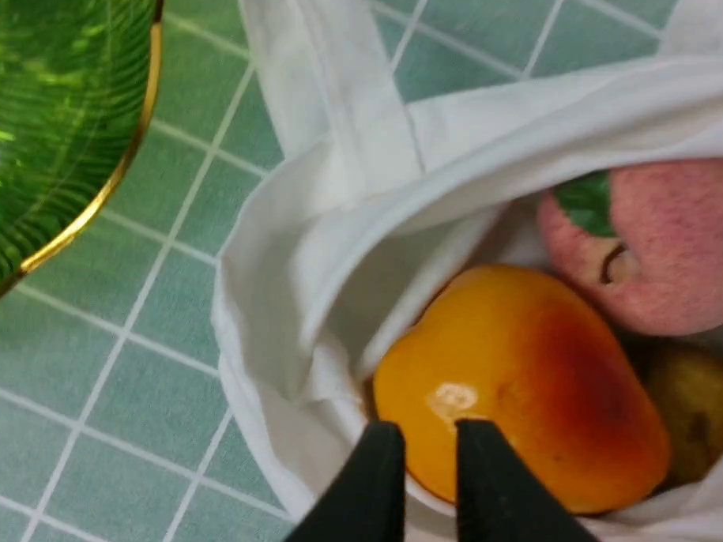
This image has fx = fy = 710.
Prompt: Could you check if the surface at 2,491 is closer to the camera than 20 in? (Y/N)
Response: Y

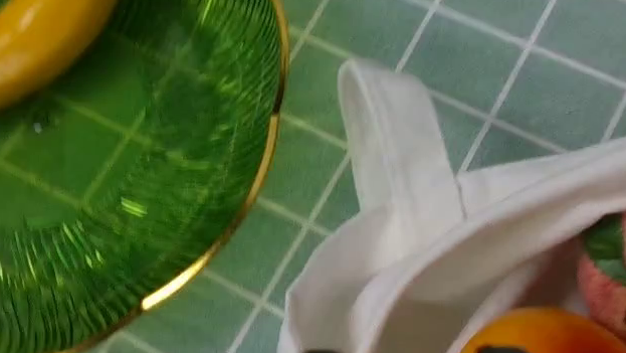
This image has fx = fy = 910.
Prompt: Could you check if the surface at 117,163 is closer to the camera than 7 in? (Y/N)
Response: N

